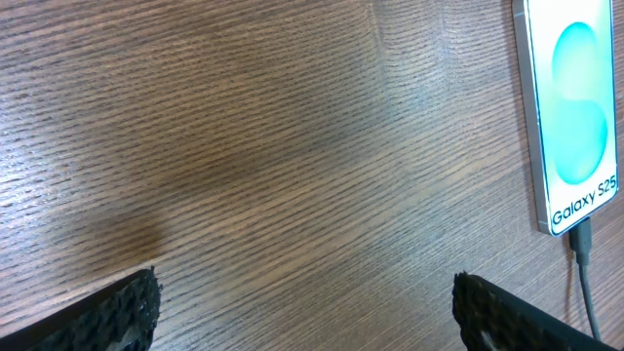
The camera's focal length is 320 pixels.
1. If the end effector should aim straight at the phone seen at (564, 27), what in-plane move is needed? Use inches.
right: 5.3 inches, then up: 2.8 inches
